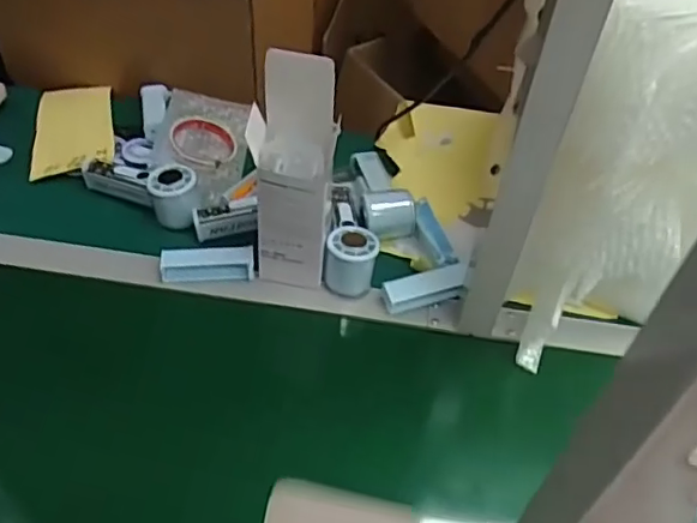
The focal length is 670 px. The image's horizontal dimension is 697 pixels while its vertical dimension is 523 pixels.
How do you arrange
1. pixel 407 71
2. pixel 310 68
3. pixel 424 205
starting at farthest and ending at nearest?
pixel 407 71 > pixel 424 205 > pixel 310 68

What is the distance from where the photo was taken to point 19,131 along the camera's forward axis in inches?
35.43

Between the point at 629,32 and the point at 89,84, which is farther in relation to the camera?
the point at 89,84

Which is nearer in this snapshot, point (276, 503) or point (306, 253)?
point (276, 503)

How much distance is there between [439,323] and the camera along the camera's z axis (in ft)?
2.407

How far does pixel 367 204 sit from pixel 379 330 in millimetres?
161

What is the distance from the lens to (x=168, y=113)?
35.41 inches

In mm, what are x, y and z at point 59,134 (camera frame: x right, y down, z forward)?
(-382, -167, 885)

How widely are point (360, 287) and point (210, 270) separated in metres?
0.169

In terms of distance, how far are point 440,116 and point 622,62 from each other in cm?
45.4

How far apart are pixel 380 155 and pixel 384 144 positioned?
34mm

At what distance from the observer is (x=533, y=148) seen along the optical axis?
1.795 ft

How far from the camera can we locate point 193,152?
858 mm

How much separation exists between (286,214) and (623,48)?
34.1 centimetres

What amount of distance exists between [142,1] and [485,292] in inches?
27.89

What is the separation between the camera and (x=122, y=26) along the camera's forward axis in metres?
0.978

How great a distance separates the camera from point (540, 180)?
22.33 inches

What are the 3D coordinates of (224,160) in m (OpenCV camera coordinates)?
(-0.158, -0.129, 0.855)

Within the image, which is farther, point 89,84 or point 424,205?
point 89,84

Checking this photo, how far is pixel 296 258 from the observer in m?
0.725

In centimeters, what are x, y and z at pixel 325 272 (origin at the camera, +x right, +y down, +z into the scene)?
(-2.5, 1.3, 74.2)

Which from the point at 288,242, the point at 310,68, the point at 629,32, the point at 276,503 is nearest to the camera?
the point at 276,503

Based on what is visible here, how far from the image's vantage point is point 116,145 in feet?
2.896
